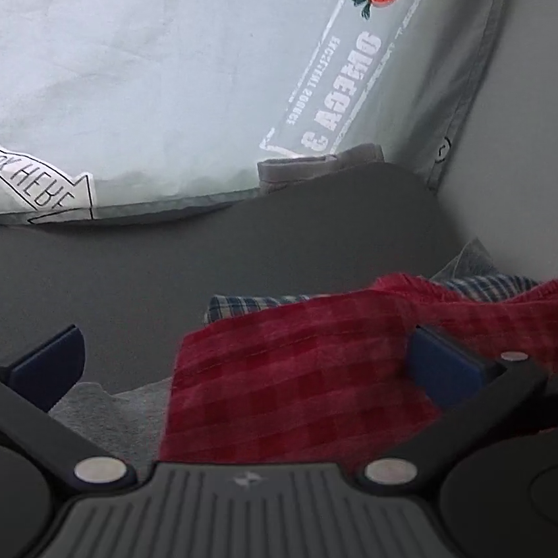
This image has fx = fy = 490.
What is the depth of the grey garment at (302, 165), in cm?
47.4
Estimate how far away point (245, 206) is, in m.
0.436
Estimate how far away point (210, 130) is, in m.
0.395
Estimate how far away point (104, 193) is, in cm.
40.0
